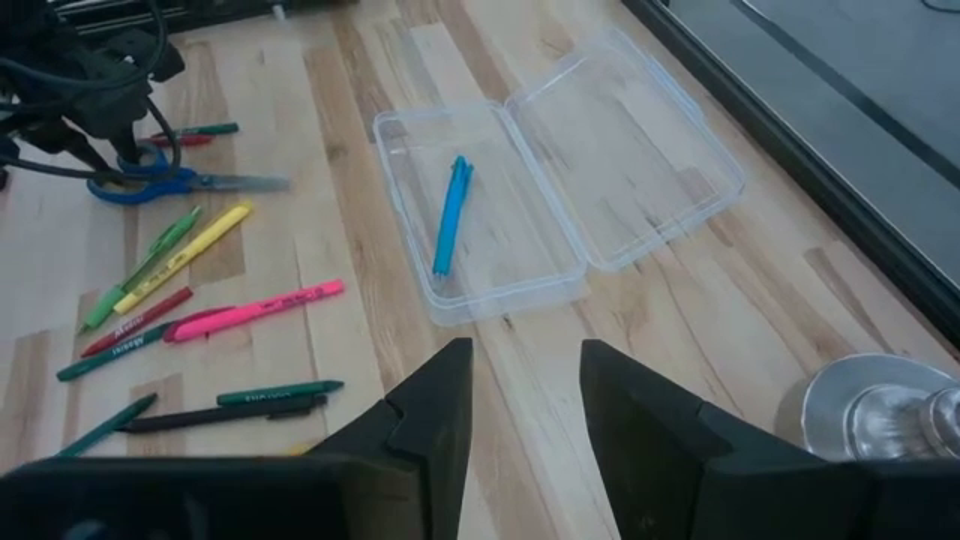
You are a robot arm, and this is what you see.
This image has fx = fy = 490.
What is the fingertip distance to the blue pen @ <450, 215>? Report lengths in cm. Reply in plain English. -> From the end effector fingertips to the blue pen @ <450, 215> it is 32.2 cm.
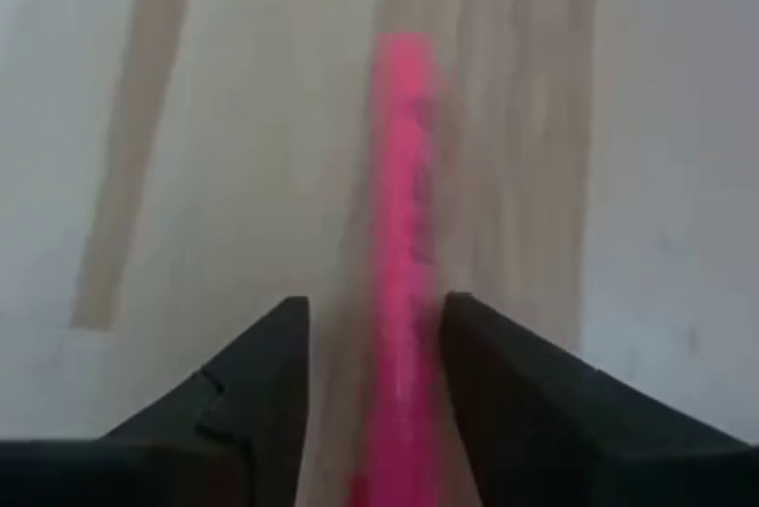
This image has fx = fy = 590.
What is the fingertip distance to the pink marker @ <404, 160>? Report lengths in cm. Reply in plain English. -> From the end effector fingertips to the pink marker @ <404, 160> it is 3.4 cm.
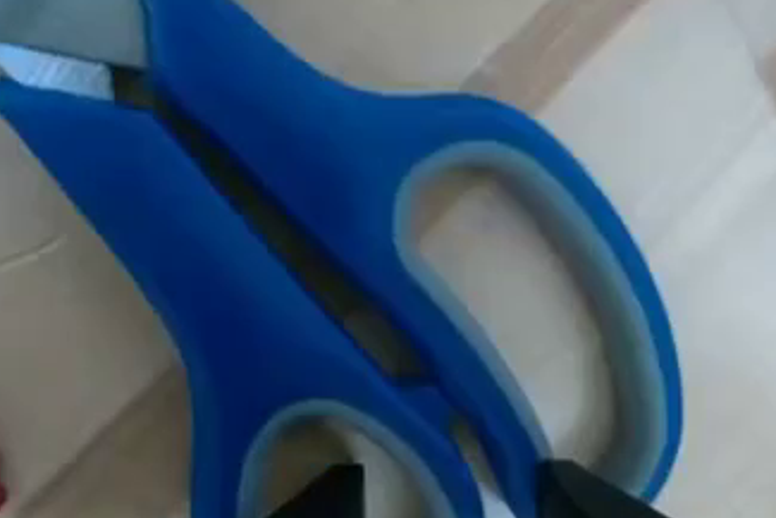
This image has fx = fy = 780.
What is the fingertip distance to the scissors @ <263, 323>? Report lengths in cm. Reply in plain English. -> From the end effector fingertips to the scissors @ <263, 323> it is 4.2 cm.
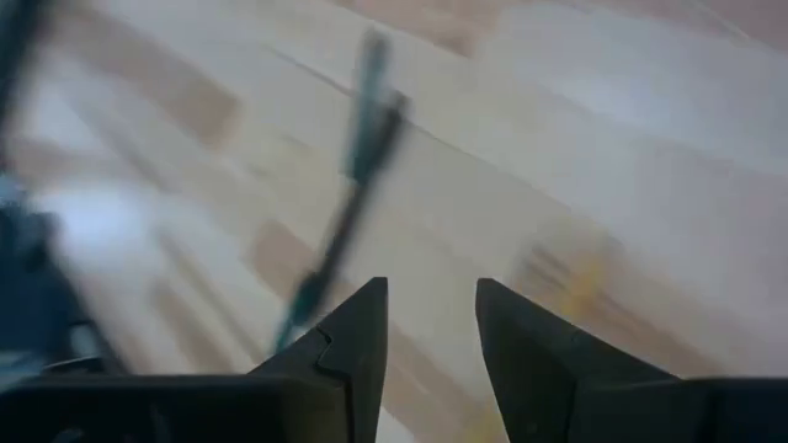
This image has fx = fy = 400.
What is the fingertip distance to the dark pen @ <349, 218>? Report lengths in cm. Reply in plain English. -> From the end effector fingertips to the dark pen @ <349, 218> it is 13.4 cm.
